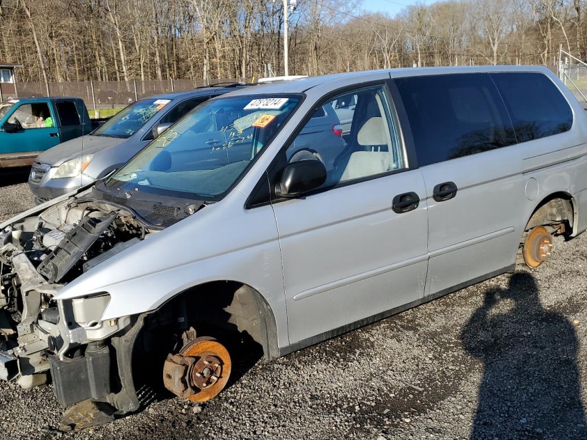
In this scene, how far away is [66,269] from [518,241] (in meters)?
3.54

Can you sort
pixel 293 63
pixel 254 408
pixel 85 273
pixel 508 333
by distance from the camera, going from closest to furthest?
pixel 85 273
pixel 254 408
pixel 508 333
pixel 293 63

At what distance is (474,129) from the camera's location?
4602 millimetres

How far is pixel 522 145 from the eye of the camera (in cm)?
486

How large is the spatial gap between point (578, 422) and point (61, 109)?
11761mm

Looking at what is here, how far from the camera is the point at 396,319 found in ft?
15.7

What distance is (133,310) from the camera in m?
3.05

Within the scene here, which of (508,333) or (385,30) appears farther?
(385,30)

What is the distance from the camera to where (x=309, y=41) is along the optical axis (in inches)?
2490

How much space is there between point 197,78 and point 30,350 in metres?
53.8

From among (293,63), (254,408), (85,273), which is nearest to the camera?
(85,273)

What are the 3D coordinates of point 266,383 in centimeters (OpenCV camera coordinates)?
(-18, 107, 390)

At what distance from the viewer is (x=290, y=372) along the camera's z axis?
4051 mm

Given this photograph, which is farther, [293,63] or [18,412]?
[293,63]

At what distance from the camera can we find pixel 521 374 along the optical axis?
3.86 meters

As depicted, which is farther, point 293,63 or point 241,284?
point 293,63

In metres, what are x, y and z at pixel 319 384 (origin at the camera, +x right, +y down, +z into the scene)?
(0.17, 1.06, 3.87)

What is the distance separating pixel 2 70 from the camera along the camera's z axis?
49635 millimetres

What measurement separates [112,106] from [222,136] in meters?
40.2

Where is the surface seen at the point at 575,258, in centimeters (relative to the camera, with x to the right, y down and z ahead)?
(286, 39, 611)

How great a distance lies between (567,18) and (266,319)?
3524 inches

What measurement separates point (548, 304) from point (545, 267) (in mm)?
975

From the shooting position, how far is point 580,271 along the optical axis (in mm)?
5725
